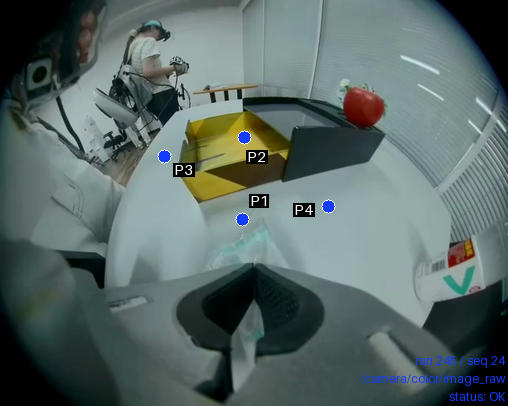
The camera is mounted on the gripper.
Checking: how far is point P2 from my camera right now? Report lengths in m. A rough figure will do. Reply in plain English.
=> Relative to the camera, point P2 sits at a depth of 0.24 m.
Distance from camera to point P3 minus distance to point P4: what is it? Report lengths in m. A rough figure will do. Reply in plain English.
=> The range offset of point P3 beyond point P4 is 0.07 m.
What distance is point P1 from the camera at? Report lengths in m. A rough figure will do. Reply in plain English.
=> Measured from the camera, point P1 is 0.14 m away.
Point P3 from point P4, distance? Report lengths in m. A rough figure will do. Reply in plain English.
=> The Euclidean distance from point P3 to point P4 measures 0.33 m.
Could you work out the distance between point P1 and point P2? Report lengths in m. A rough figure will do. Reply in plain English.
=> Point P2 lies at a distance from point P1 of about 0.20 m.
